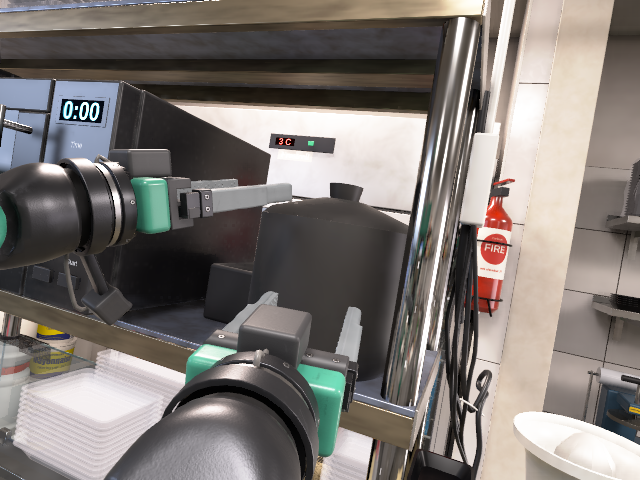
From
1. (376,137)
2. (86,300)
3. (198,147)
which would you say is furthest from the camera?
(376,137)

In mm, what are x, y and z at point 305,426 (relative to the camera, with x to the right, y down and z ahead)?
(-6, 76, 167)

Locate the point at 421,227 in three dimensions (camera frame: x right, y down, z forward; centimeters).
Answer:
(10.0, -1.2, 40.4)

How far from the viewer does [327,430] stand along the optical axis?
0.659 feet

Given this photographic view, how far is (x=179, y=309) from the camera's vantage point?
0.647 metres

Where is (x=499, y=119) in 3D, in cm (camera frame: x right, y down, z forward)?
(92.4, -62.0, 210.8)

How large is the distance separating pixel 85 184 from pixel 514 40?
2375 millimetres

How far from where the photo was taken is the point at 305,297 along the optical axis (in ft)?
1.404

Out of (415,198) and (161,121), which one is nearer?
(415,198)

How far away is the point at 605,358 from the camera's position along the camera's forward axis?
6.245ft

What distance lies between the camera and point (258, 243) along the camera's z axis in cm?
49.1

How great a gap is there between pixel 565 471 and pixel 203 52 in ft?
2.502

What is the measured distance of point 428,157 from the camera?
1.333 ft

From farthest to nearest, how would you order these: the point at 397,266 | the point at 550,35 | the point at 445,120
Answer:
the point at 550,35
the point at 397,266
the point at 445,120

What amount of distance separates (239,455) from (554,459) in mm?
470

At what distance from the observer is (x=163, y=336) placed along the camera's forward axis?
20.02 inches

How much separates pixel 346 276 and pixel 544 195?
103.1cm

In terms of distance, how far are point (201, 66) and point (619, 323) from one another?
82.23 inches

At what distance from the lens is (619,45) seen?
6.348 ft

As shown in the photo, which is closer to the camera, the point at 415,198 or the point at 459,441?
the point at 415,198

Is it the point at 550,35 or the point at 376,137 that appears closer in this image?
the point at 550,35

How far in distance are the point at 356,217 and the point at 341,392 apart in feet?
0.830

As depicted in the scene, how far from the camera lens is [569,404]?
6.387ft
